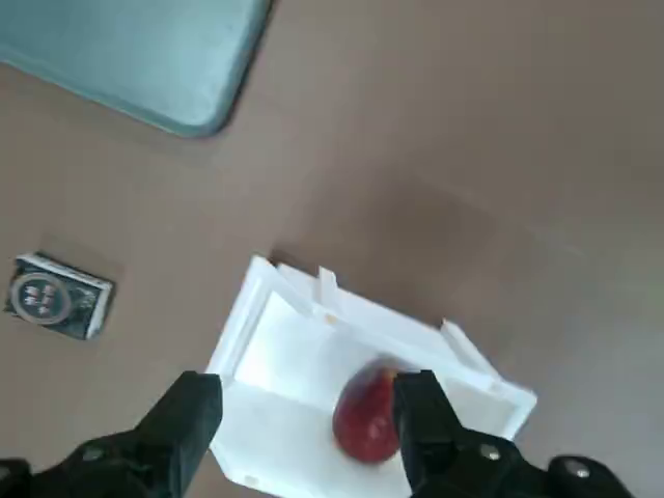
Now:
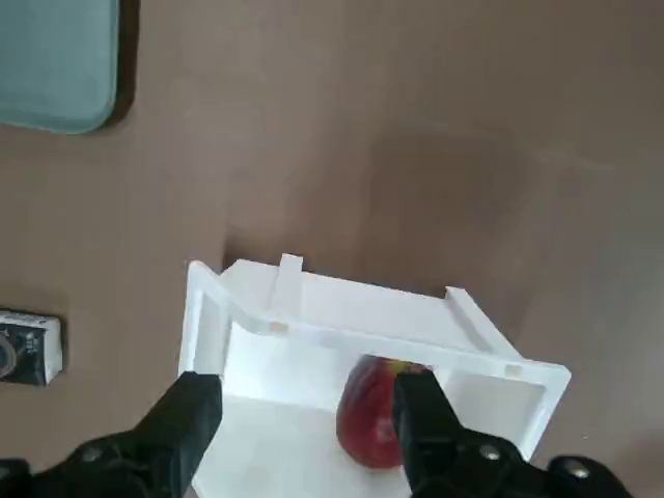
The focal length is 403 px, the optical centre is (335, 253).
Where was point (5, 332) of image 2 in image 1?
[67, 284]
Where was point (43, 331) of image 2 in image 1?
[99, 291]
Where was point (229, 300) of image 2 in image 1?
[288, 287]
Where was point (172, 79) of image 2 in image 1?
[267, 111]
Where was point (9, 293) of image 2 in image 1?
[76, 252]
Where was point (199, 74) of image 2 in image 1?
[290, 112]
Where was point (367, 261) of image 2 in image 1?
[385, 287]
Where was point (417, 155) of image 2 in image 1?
[442, 210]
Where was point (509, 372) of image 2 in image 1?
[492, 388]
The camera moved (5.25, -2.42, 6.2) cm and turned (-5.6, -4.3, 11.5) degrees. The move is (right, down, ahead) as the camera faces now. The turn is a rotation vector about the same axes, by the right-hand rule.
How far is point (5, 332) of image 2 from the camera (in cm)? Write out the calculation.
In image 1: (67, 284)
Lens distortion: small
Without the rotation = (67, 284) rotated by (5.6, 4.3, -11.5) degrees = (117, 291)
Disparity in x = 117 - 5 = 112 px
Pixels from centre = 117 - 335 = -218 px
Depth = (focal length · move right - pixels from centre · move ahead) / disparity = (403 · 5.25 - (-218) · 6.2) / 112 = (2115.75 - (-1351.6)) / 112 = 3467.35 / 112 = 31.0 cm
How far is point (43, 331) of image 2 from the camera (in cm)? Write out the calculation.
In image 1: (99, 291)
Lens distortion: small
Without the rotation = (99, 291) rotated by (5.6, 4.3, -11.5) degrees = (148, 292)
Disparity in x = 148 - 43 = 105 px
Pixels from centre = 148 - 335 = -187 px
Depth = (focal length · move right - pixels from centre · move ahead) / disparity = (403 · 5.25 - (-187) · 6.2) / 105 = (2115.75 - (-1159.4)) / 105 = 3275.15 / 105 = 31.2 cm
